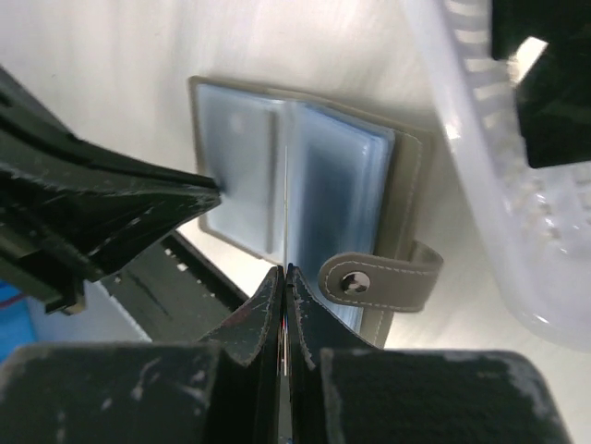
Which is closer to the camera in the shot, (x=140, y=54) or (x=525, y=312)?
(x=525, y=312)

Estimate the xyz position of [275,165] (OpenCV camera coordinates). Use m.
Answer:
(-0.011, -0.033, 0.200)

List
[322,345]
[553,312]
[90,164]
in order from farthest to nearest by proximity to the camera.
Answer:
1. [90,164]
2. [553,312]
3. [322,345]

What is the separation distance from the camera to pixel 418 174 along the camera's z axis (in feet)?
0.514

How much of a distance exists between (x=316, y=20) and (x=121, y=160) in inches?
4.68

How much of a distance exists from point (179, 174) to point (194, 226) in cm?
6.8

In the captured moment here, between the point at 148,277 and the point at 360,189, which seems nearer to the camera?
the point at 360,189

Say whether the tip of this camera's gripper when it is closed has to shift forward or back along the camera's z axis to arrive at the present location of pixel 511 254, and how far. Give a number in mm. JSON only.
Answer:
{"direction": "back", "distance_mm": 40}

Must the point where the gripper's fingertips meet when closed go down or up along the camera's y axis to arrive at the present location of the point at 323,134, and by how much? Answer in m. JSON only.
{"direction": "up", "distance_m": 0.058}

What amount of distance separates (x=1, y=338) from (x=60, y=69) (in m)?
0.488

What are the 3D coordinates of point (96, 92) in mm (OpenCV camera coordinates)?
(-161, -107, 290)

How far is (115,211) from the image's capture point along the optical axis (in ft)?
0.623

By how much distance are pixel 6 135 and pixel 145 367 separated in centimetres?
15.8

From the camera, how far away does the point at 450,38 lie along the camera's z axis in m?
0.103

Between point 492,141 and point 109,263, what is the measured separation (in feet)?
0.636

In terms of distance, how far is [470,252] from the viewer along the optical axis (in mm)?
156

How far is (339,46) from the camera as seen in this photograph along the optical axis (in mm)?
162

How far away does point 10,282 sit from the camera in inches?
6.43

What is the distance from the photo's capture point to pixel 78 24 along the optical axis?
0.904ft

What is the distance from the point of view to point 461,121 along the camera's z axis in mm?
105

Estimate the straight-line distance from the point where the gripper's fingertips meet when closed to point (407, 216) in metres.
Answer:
0.060

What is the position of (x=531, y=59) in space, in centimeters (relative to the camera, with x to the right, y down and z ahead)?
(7.8, -5.4, 11.8)

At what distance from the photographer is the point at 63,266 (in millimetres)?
186

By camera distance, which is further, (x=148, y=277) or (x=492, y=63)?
(x=148, y=277)

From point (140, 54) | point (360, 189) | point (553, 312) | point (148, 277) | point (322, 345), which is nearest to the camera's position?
point (322, 345)

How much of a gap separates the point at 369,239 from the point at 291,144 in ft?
0.207

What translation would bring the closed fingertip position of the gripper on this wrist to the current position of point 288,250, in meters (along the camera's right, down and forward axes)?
(0.000, -0.006, 0.057)
